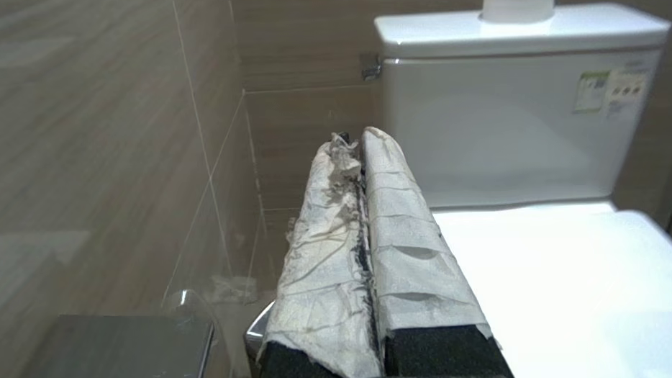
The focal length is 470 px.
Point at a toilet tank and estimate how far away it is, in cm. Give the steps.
Pixel: (516, 98)
Edge pixels: (383, 114), (646, 99)
Size in pixels = √((646 - 383)² + (114 - 99)²) = 263 px
Actual size ≈ 40.4 cm
Depth = focal length × actual size / size in pixels = 470 × 40.4 / 263 = 72.2 cm
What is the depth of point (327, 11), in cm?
105.2
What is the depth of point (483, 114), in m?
0.755
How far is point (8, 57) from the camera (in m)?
0.301
